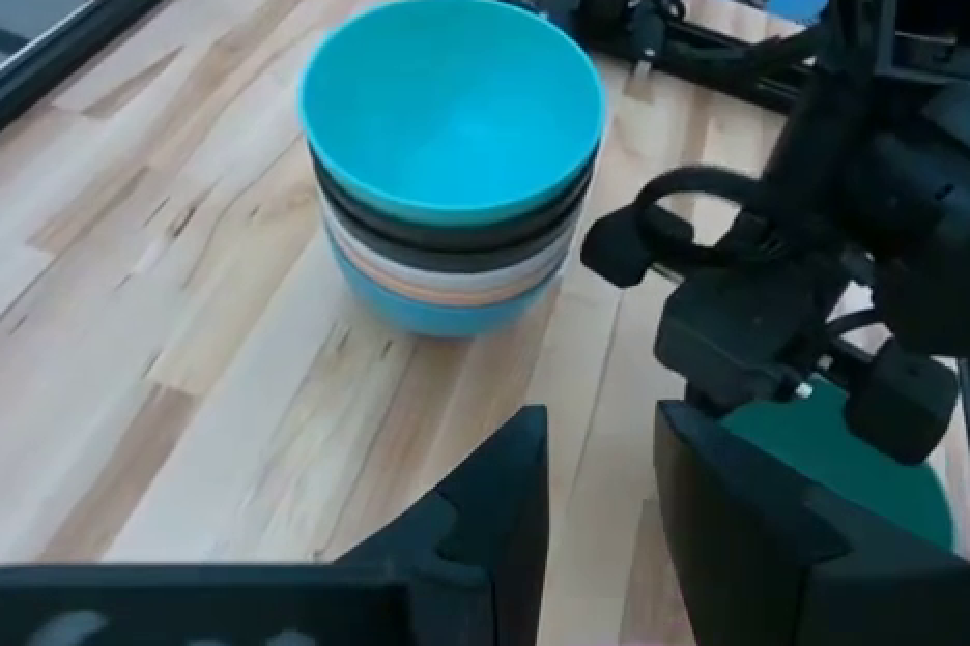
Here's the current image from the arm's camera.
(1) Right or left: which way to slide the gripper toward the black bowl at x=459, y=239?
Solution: Left.
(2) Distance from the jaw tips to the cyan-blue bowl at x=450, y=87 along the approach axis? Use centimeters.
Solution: Roughly 29.9 cm.
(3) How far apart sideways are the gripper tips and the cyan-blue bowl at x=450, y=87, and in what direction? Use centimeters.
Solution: Left by 6.0 cm.
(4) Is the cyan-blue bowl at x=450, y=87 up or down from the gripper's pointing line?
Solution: Up.
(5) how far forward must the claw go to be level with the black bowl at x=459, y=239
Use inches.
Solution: Roughly 8.1 in.
